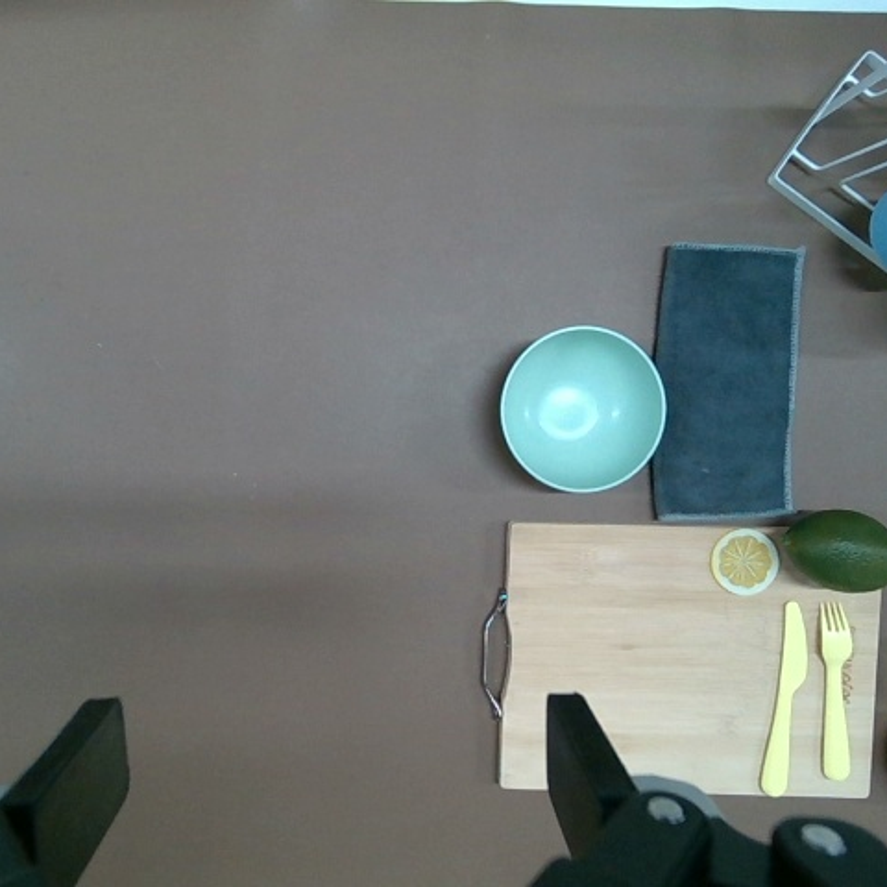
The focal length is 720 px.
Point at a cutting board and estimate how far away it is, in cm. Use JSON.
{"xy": [621, 618], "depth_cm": 61.9}
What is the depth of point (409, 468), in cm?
62.4
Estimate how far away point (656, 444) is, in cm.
62.3
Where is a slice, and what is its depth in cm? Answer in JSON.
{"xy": [743, 562], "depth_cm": 61.4}
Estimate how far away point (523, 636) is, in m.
0.620
